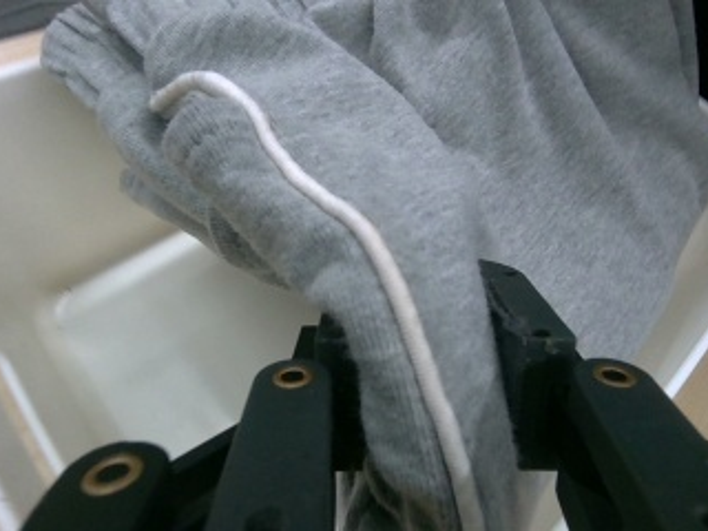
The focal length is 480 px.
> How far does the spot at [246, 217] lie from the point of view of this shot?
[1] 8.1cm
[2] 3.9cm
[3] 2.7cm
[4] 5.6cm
[1] 8.1cm
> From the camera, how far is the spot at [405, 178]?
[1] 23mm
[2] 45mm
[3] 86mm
[3] 86mm
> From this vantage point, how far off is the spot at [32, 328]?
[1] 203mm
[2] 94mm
[1] 203mm
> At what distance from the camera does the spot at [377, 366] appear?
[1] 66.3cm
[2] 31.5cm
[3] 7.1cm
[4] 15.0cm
[3] 7.1cm
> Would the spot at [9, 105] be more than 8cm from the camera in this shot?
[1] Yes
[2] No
[1] Yes
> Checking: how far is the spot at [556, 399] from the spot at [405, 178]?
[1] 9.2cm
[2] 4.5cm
[2] 4.5cm
